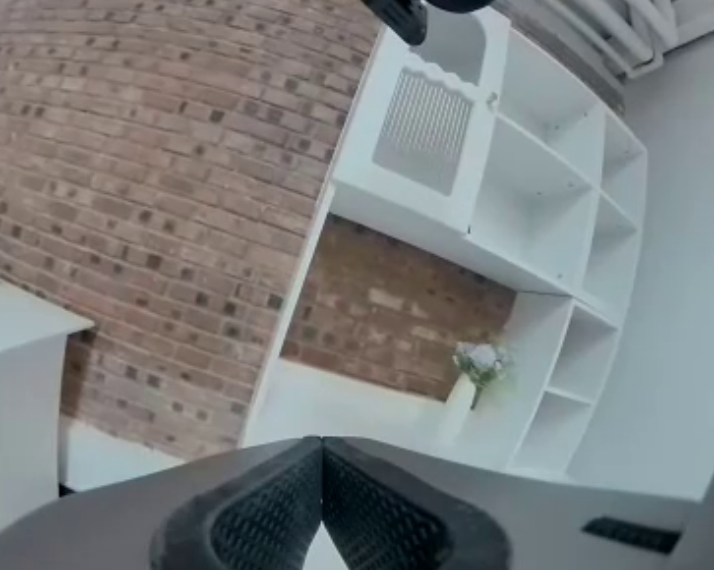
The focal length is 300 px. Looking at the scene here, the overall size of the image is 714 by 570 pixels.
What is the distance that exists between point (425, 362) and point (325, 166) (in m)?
0.696

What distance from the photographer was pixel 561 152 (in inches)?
34.24

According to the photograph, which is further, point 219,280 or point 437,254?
point 437,254

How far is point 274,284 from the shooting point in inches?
32.15

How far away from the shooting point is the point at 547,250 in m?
0.839

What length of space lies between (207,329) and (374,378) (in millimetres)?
532

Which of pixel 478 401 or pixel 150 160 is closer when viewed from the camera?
pixel 150 160

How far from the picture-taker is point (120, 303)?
2.290 ft

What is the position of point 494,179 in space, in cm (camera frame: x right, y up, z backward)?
(44.6, 33.5, -89.9)

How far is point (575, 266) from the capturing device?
2.403 feet

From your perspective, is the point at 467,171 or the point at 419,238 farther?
the point at 419,238

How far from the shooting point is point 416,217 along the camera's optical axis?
0.602 metres

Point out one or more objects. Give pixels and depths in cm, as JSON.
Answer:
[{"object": "brick wall", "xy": [120, 181], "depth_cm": 67.5}]

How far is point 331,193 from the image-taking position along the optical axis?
0.542 m

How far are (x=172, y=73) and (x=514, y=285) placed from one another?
1258mm

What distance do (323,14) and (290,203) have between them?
688 mm

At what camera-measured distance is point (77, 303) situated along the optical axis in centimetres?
65.7

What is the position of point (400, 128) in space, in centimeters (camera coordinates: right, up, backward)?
(9.2, 31.2, -55.8)
